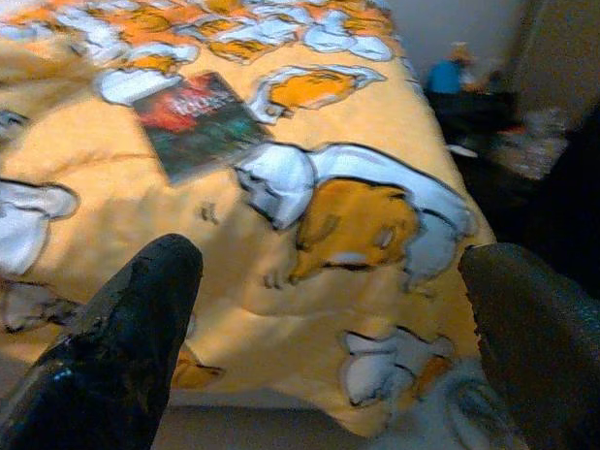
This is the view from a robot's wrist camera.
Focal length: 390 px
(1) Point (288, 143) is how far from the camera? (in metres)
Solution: 0.47 metres, roughly.
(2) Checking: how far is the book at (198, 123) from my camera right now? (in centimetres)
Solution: The book at (198, 123) sits about 51 centimetres away.
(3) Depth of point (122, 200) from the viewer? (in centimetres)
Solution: Roughly 45 centimetres from the viewpoint.
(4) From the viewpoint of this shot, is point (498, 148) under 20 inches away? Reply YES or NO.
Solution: NO
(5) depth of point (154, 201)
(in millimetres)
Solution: About 446 millimetres.
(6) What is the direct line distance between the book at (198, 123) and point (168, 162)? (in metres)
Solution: About 0.08 metres, straight-line.
